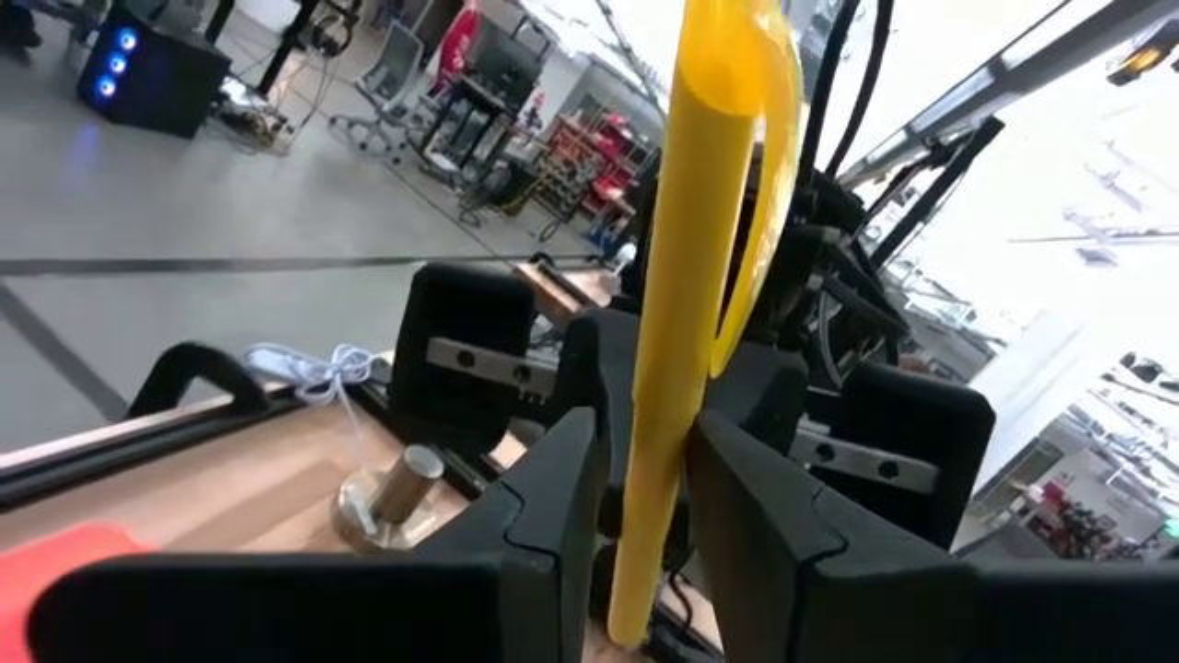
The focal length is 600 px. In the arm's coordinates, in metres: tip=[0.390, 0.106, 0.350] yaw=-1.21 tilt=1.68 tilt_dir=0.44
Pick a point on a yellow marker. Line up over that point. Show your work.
Yellow marker: at (739, 76)
Spot straight below the gripper: (624, 471)
Offset right in the picture ≈ -0.028 m, ignoring height (the point only appears right of the landing spot because of the viewpoint)
Offset up in the picture ≈ -0.028 m, ignoring height (the point only appears above the landing spot because of the viewpoint)
Picture right, in the arm's axes = (cos(yaw), sin(yaw)) = (cos(-1.21), sin(-1.21)) = (0.353, -0.936)
Picture up, in the arm's axes = (-sin(yaw), cos(yaw)) = (0.936, 0.353)
Move = offset right * picture right + offset up * picture up = -0.028 * (0.353, -0.936) + (-0.028) * (0.936, 0.353) = (-0.036, 0.016) m
New position = tip + move = (0.390, 0.106) + (-0.036, 0.016) = (0.354, 0.122) m
Distance to move = sqrt((-0.036)^2 + 0.016^2) = 0.039 m
Lined up before moving (within 0.02 m)? 0.039 >= 0.02, so no
